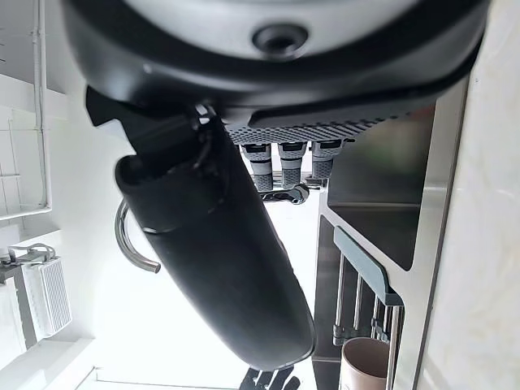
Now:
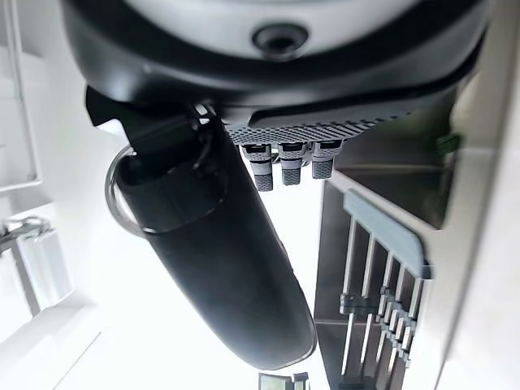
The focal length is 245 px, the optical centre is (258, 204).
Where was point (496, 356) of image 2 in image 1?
[452, 388]
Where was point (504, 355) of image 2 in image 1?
[458, 387]
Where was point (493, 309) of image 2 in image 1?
[447, 343]
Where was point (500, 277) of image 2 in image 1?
[449, 314]
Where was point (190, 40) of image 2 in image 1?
on the gripper
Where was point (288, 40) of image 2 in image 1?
on the gripper
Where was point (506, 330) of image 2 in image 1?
[457, 363]
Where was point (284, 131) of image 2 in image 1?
on the gripper
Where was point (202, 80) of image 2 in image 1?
on the gripper
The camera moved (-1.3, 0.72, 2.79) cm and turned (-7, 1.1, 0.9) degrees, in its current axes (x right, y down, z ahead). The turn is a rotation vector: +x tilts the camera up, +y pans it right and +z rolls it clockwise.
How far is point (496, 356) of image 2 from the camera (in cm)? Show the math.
Match in image 1: (452, 388)
Lens distortion: small
Corrected for the turn = (452, 388) rotated by (7, -1.1, -0.9) degrees = (433, 340)
Shift in x = 433 − 496 = -63 px
Pixels from centre = 433 − 258 = 175 px
Depth = (focal length × move right − pixels from centre × move ahead) ÷ shift = (245 × (-1.3) − 175 × 2.79) ÷ (-63) = (-318.5 − 488.25) ÷ (-63) = -806.75 ÷ (-63) = 12.8 cm
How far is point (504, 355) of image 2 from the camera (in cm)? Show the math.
Match in image 1: (458, 387)
Lens distortion: too large to triangulate
Depth by eye ≈ 11.6 cm
